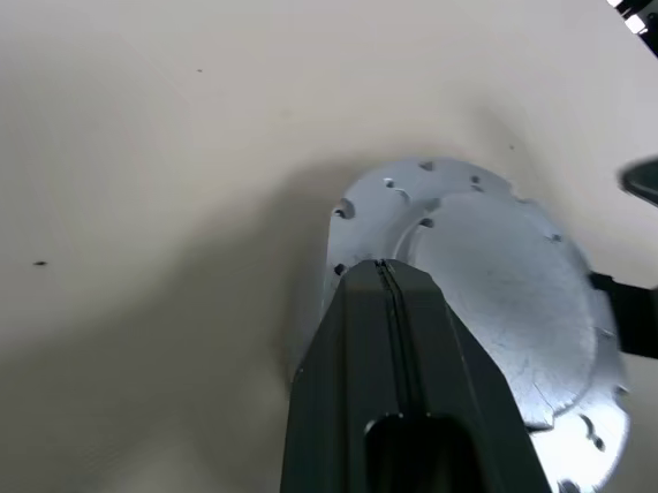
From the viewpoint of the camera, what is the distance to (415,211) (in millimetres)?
117

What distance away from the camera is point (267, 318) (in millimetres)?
121

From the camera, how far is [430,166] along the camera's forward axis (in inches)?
5.06

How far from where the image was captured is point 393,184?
12.1cm

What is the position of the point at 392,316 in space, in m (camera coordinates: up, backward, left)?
(-0.011, -0.070, -0.010)

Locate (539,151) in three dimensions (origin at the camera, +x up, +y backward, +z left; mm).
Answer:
(49, -228, -108)

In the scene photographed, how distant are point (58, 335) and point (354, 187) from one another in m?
0.07

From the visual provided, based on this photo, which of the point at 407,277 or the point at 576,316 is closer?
the point at 407,277

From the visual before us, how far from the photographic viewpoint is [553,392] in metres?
0.11

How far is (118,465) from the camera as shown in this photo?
9.2 centimetres

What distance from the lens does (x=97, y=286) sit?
0.340ft

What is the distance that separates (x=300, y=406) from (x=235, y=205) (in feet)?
0.25

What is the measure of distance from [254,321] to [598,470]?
0.09 m

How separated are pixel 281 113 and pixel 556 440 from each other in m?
0.12

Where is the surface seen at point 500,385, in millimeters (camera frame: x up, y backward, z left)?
(-19, -63, -24)

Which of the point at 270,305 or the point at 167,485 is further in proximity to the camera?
the point at 270,305

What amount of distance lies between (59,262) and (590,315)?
5.29 inches

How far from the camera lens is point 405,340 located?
2.60 inches

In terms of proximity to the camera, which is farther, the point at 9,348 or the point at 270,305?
the point at 270,305

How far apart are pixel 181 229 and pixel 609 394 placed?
11.8cm

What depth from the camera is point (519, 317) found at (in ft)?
0.36
